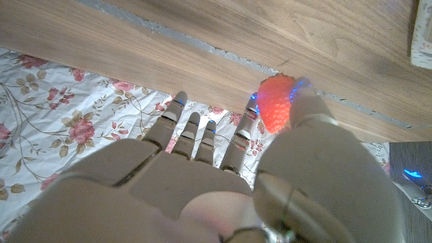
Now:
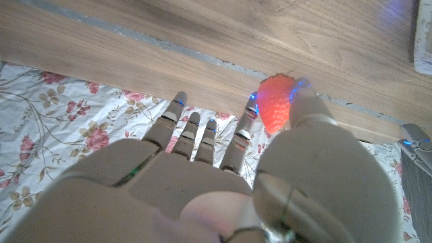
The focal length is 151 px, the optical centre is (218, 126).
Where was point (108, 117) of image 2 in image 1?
[94, 107]
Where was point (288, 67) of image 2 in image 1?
[283, 57]
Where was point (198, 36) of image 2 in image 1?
[188, 16]
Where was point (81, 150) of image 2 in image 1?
[63, 141]
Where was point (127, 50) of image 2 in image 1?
[112, 32]
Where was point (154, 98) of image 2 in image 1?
[144, 88]
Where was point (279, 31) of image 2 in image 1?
[274, 14]
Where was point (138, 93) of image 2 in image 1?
[127, 83]
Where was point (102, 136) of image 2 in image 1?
[87, 127]
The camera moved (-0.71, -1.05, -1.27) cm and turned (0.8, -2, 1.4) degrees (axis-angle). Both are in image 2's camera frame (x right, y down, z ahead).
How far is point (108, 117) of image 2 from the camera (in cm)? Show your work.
Same point in image 1: (94, 107)
Lens distortion: small
Without the rotation = (94, 107) rotated by (-0.8, 2, -1.4) degrees = (102, 113)
Disparity in x = 102 - 108 = -6 px, too small to triangulate
Depth ~ 43.0 cm
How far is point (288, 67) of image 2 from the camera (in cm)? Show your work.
Same point in image 1: (283, 57)
Lens distortion: small, but non-square pixels can throw off triangulation
Depth ~ 24.9 cm
